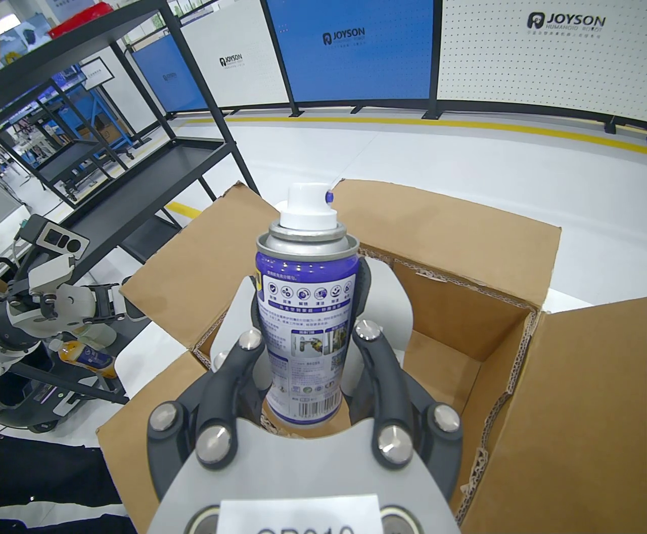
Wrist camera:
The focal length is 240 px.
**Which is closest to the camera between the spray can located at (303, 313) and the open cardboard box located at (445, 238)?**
The spray can.

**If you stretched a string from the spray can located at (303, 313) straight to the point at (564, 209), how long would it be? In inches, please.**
About 65.7 in, straight-line.

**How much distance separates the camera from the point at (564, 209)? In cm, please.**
It's about 113.7 cm away.

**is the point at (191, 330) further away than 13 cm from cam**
Yes.

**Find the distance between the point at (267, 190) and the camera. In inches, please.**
Looks like 75.3 in.

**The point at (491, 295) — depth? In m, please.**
0.249 m, roughly.

